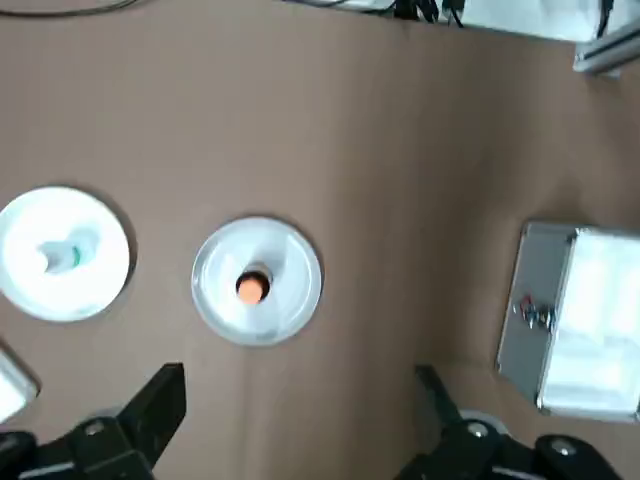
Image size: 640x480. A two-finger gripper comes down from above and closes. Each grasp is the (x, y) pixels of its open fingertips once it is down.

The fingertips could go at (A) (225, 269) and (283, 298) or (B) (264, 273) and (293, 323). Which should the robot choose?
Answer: A

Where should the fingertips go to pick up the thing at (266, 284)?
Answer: [[236, 261], [271, 308]]

